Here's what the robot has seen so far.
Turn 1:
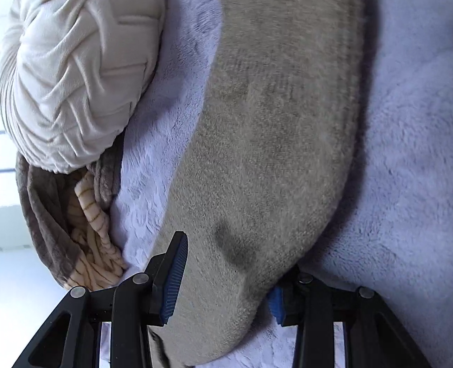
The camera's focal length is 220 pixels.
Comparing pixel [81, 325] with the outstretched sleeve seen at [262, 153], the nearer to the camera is pixel [81, 325].
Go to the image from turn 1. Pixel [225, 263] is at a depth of 120mm.
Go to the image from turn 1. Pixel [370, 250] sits 68mm from the camera.
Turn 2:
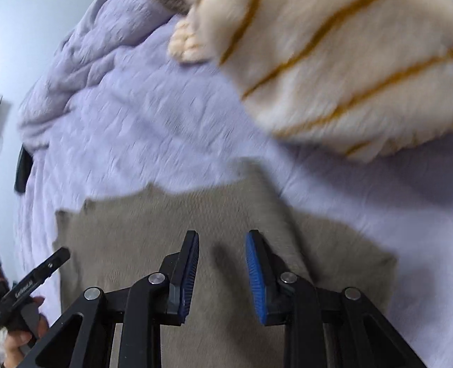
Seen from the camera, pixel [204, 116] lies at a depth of 162mm.
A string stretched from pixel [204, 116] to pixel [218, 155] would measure 34mm.
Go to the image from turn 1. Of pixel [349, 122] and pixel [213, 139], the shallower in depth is pixel [349, 122].
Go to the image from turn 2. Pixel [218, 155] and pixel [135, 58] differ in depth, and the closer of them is pixel [218, 155].
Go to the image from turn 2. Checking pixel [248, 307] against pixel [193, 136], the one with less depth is pixel [248, 307].
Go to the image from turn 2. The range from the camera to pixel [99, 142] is 263mm.
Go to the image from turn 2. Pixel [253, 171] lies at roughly 135mm from the camera.
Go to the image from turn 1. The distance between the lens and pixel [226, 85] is 101mm.
